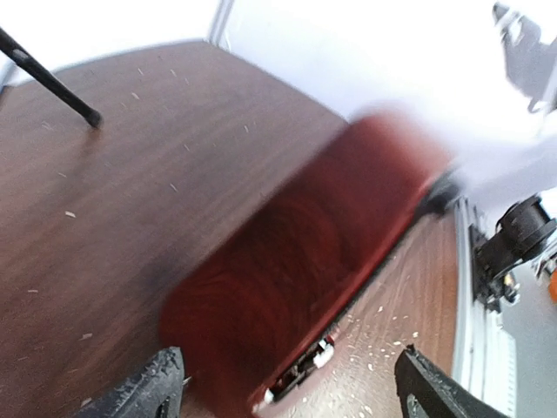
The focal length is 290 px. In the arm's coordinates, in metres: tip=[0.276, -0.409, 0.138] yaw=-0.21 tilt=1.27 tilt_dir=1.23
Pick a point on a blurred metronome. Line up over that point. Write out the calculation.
Blurred metronome: at (296, 279)
Where the gripper would land: (258, 388)
Gap right in the image ≈ -0.009 m, after correcting for the viewing angle (in raw pixels, the point is right of the landing spot)
Gap up in the image ≈ 0.019 m
Image right, in the arm's axes = (cos(yaw), sin(yaw)) = (cos(-0.21), sin(-0.21)) = (0.978, -0.208)
Image up, in the arm's axes = (-sin(yaw), cos(yaw)) = (0.208, 0.978)
Move = gap right * image right + gap up * image up = -0.009 * (0.978, -0.208) + 0.019 * (0.208, 0.978) = (-0.005, 0.020) m
Goal = tip + move = (0.276, -0.409) + (-0.005, 0.020) = (0.271, -0.389) m
Distance to move = sqrt((-0.005)^2 + 0.020^2) = 0.021 m
Lined up already (within 0.02 m)? 0.021 >= 0.02, so no
